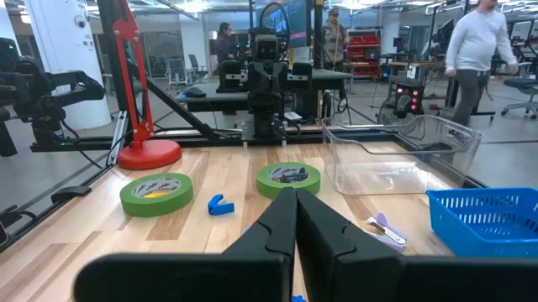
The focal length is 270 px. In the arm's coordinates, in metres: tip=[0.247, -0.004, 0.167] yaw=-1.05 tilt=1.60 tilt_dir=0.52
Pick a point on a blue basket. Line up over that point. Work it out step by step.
Blue basket: pixel (484, 218)
Where the gripper would land: below the picture
Offset right in the picture ≈ 0.296 m
Offset up in the picture ≈ 0.242 m
Picture right, in the arm's axes = (cos(yaw), sin(yaw)) = (cos(-1.05), sin(-1.05)) = (0.498, -0.867)
Picture up, in the arm's axes = (-sin(yaw), cos(yaw)) = (0.867, 0.498)
Move = offset right * picture right + offset up * picture up = 0.296 * (0.498, -0.867) + 0.242 * (0.867, 0.498) = (0.357, -0.136) m
Target = tip + move = (0.247, -0.004) + (0.357, -0.136) = (0.604, -0.140) m
Distance to move = sqrt(0.357^2 + (-0.136)^2) = 0.382 m
Lined up before the move (within 0.02 m)? 0.382 >= 0.02, so no
